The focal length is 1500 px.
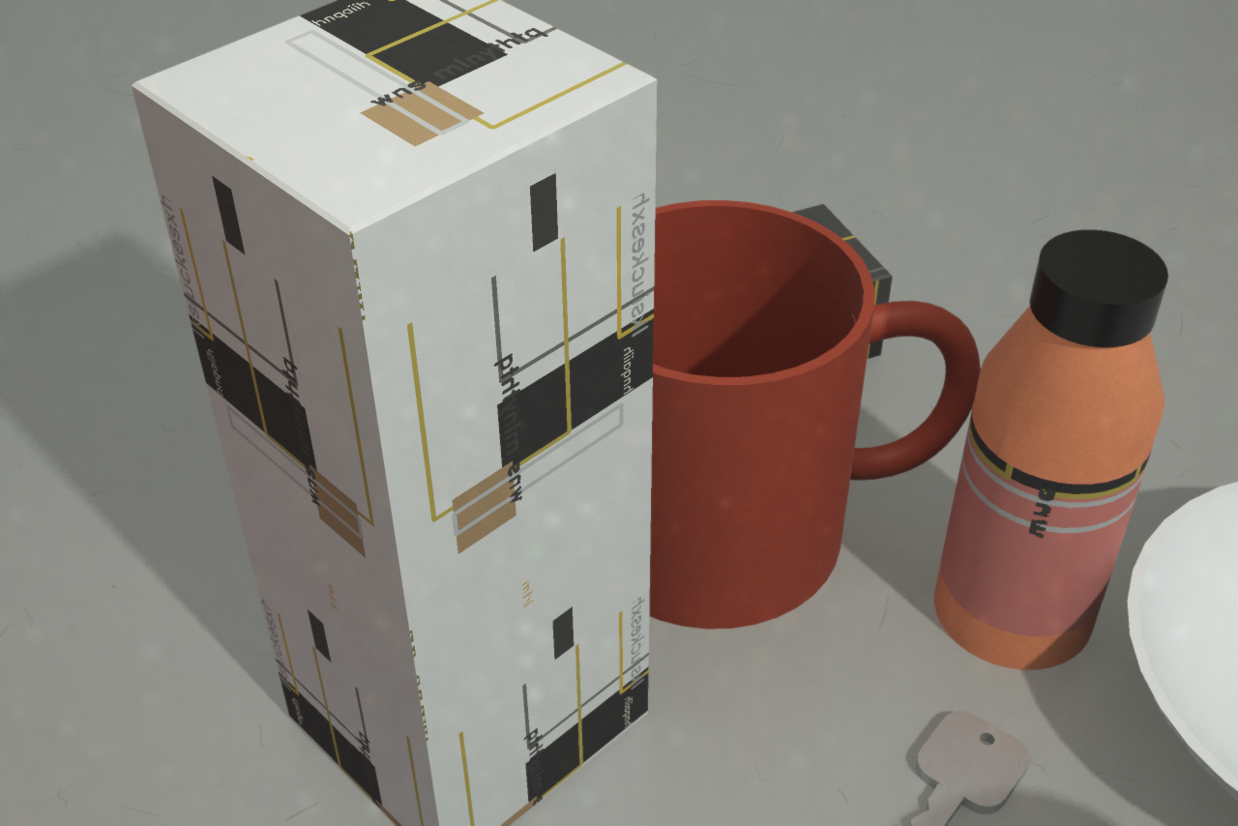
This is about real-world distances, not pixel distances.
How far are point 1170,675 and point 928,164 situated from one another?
10.93 inches

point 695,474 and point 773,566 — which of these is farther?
point 773,566

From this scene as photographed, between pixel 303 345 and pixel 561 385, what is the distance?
5.5 centimetres

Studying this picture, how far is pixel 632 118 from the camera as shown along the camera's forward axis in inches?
11.09

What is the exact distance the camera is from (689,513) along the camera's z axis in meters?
0.405

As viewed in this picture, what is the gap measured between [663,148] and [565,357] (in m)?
0.341

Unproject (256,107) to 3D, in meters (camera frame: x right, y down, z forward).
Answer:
(-0.066, -0.056, 0.273)

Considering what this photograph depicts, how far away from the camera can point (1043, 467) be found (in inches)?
14.72

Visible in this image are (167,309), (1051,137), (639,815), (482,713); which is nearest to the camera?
(482,713)

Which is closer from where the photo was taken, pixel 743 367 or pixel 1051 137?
pixel 743 367

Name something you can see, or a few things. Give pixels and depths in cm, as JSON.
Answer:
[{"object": "key", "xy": [968, 768], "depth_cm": 39.6}, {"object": "bottle", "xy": [1054, 455], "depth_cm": 37.0}]

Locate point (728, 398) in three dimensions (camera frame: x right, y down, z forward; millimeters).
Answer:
(28, -4, 376)

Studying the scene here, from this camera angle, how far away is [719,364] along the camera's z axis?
471 mm

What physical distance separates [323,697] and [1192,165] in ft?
1.405

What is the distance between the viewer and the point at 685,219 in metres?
0.433

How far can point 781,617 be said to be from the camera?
1.440 ft

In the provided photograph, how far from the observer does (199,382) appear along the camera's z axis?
0.518m

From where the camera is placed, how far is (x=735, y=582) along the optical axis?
0.423 m
